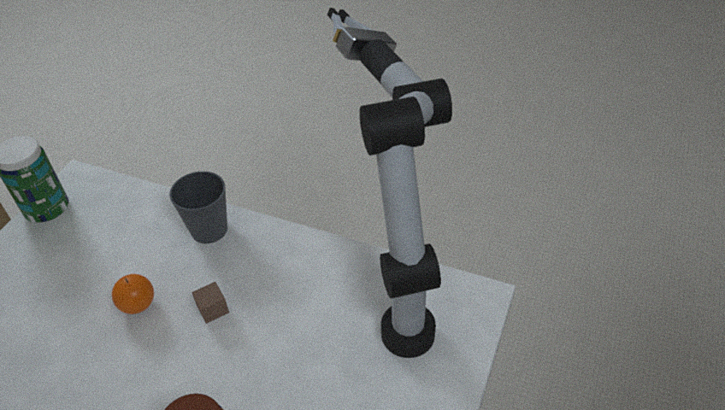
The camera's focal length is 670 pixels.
* **the cup seen at (198, 196) camera distance (cm):** 111
* **the surface at (403, 262) camera distance (cm):** 83
* **the cube seen at (210, 302) camera distance (cm):** 98
* **the surface at (403, 337) camera distance (cm):** 93
* **the surface at (590, 394) camera distance (cm):** 161
